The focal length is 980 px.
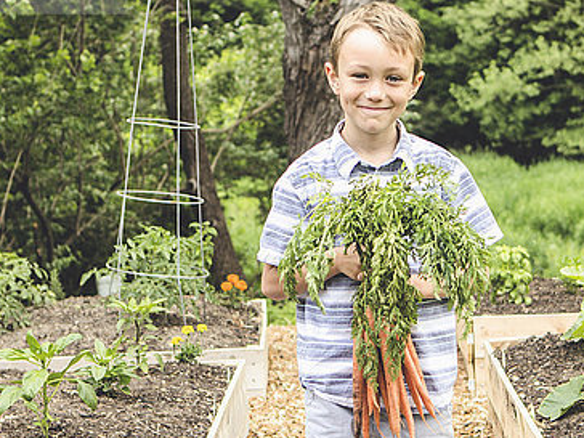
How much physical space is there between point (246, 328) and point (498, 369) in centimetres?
201

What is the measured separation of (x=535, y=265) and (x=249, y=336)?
29.6ft

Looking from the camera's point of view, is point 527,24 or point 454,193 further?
point 527,24

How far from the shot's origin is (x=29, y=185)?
9546 mm

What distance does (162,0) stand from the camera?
31.9 feet

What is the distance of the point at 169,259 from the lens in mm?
5941

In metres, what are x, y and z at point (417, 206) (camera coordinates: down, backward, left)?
(-0.03, -2.33, -0.30)

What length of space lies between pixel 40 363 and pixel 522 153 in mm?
17151

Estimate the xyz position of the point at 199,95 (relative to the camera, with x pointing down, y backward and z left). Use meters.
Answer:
(-1.34, -10.72, 0.99)

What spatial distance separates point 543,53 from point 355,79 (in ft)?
55.4

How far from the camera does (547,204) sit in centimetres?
1625

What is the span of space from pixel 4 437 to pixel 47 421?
23 cm

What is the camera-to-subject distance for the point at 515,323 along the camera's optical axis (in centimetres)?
547

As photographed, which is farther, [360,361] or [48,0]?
[48,0]

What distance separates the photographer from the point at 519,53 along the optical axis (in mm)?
18541

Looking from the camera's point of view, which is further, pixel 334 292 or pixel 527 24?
pixel 527 24

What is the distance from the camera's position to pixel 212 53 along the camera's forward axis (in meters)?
11.2

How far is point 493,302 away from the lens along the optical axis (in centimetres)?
592

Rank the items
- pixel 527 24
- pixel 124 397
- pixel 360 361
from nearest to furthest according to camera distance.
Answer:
pixel 360 361, pixel 124 397, pixel 527 24

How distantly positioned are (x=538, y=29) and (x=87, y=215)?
11139mm

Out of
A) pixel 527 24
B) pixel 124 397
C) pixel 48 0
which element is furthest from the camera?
pixel 527 24

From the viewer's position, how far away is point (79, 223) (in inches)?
396

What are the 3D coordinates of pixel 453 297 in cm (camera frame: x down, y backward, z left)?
(19, -234, -39)
